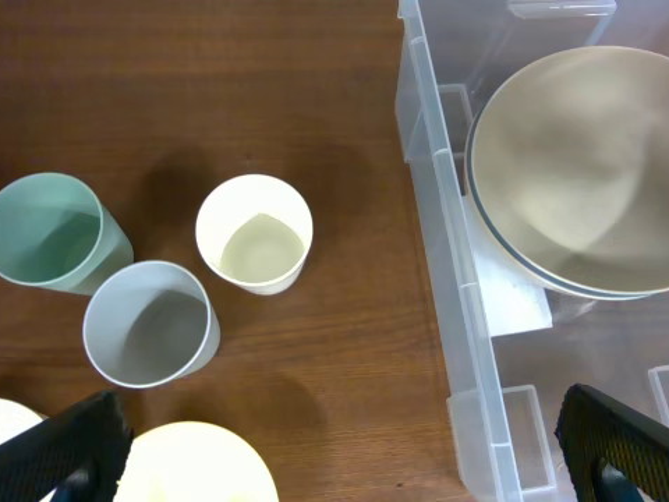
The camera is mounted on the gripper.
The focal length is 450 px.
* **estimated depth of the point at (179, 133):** 0.415 m
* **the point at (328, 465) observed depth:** 0.336 m
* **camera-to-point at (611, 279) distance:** 0.329 m
